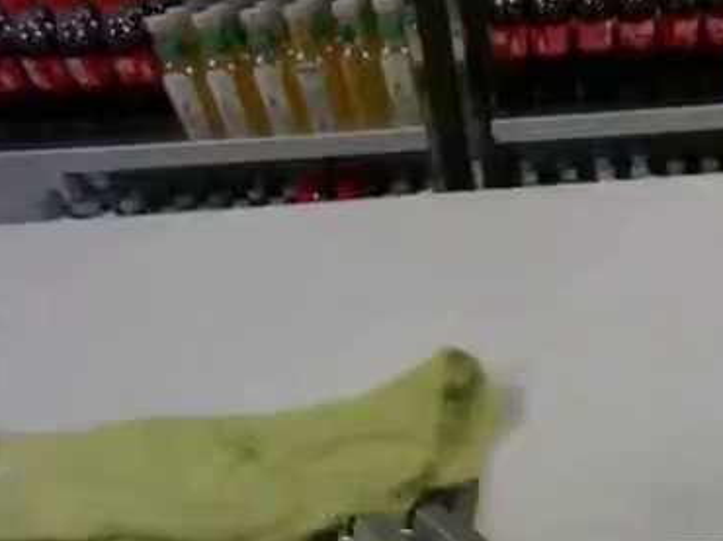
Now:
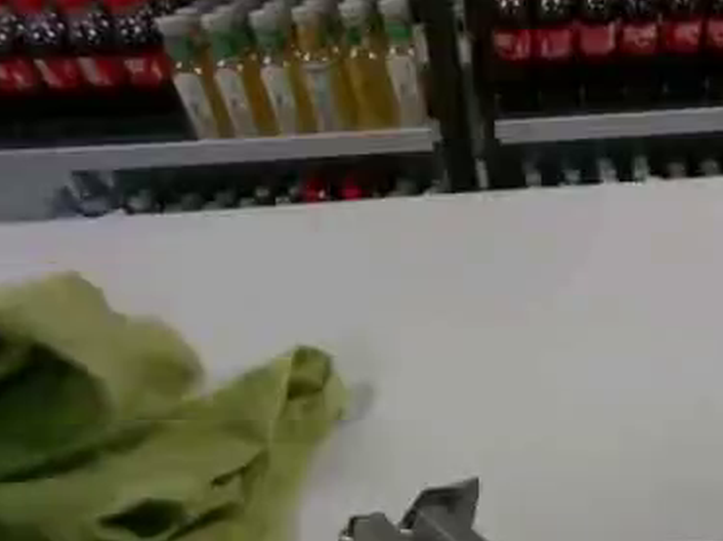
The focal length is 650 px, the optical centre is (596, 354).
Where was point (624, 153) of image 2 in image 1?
[622, 151]
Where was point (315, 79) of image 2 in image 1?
[308, 78]
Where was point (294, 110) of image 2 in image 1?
[287, 110]
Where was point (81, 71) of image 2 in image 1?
[69, 72]
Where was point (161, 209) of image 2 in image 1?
[152, 211]
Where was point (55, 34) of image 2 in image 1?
[43, 34]
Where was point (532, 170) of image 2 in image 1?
[529, 169]
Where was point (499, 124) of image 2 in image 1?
[495, 123]
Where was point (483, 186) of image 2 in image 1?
[478, 185]
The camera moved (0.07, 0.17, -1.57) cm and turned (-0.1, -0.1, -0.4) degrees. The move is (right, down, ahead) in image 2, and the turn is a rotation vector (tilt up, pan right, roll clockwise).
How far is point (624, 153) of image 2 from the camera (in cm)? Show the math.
In image 1: (622, 151)
Lens distortion: small
Without the rotation = (622, 151) rotated by (0.1, 0.1, 0.4) degrees = (625, 150)
Parallax in y = 150 - 153 = -3 px, too small to triangulate
Estimated depth ≈ 132.5 cm
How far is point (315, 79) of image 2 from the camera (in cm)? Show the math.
In image 1: (308, 78)
Lens distortion: small
Without the rotation = (308, 78) rotated by (0.1, 0.1, 0.4) degrees = (311, 75)
Parallax in x = 311 - 315 = -4 px, too small to triangulate
Estimated depth ≈ 108.1 cm
